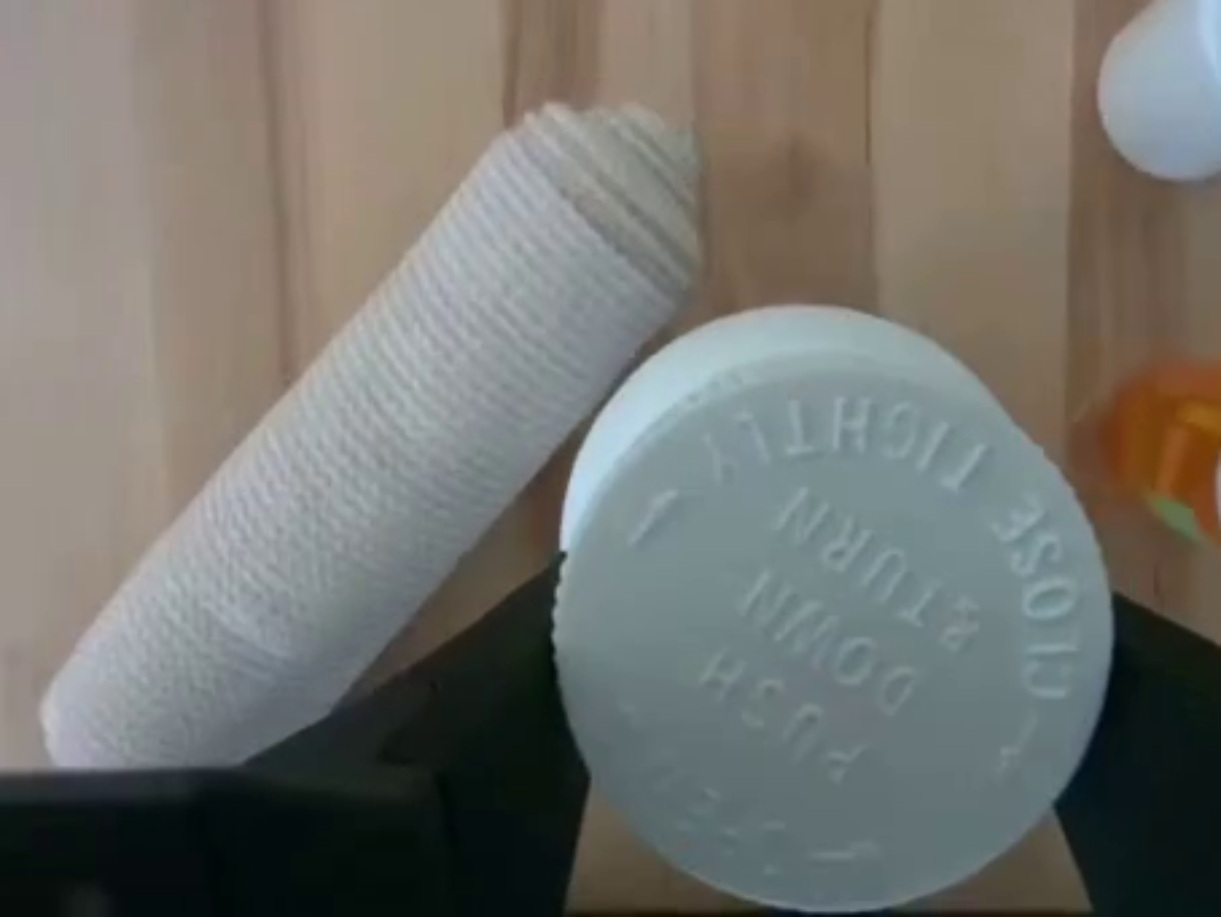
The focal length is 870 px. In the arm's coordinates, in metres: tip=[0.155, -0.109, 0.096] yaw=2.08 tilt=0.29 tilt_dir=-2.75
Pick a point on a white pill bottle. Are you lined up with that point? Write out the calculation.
White pill bottle: at (832, 609)
Going straight down, the gripper lands at: (809, 593)
Gap right in the image ~ -0.002 m
Gap up in the image ~ 0.006 m
Image right, in the arm's axes = (cos(yaw), sin(yaw)) = (cos(2.08), sin(2.08)) = (-0.487, 0.873)
Image up, in the arm's axes = (-sin(yaw), cos(yaw)) = (-0.873, -0.487)
Move = gap right * image right + gap up * image up = -0.002 * (-0.487, 0.873) + 0.006 * (-0.873, -0.487) = (-0.004, -0.005) m
New position = tip + move = (0.155, -0.109) + (-0.004, -0.005) = (0.151, -0.114) m
Distance to move = sqrt((-0.004)**2 + (-0.005)**2) = 0.006 m
Lined up (within 0.02 m)? 0.006 < 0.02, so yes
